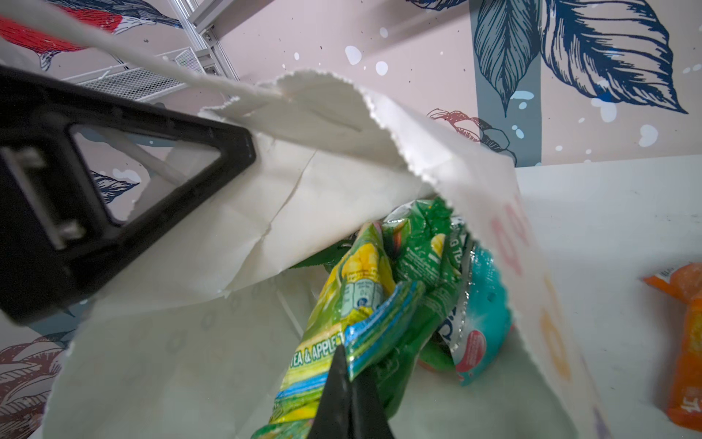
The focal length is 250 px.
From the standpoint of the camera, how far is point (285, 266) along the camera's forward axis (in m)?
0.137

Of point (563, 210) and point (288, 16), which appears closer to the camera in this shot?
point (563, 210)

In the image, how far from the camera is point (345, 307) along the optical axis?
91mm

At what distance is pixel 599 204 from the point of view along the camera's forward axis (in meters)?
0.301

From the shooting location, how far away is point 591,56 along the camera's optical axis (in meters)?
0.318

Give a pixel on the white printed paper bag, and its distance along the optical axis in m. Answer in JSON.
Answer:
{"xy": [304, 182], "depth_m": 0.129}

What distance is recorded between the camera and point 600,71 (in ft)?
1.053

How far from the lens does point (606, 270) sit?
241mm

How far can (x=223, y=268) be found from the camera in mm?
122

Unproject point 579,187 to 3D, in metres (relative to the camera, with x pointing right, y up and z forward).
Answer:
(0.314, 0.037, 0.335)

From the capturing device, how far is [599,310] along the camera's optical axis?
0.218m

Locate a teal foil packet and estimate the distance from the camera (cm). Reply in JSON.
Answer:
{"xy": [482, 304], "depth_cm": 17.8}

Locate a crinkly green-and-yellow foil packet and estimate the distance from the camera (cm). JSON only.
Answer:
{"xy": [353, 289], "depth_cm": 9.6}

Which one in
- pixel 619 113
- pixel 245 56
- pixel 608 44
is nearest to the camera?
pixel 608 44

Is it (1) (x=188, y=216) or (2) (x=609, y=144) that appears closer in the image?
(1) (x=188, y=216)

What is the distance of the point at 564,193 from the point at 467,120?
0.598 ft

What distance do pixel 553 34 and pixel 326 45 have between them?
14.15 inches

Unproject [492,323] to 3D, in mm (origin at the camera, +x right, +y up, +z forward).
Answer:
(102, -71, 175)

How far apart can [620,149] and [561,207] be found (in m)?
0.139

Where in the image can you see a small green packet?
[425, 243]
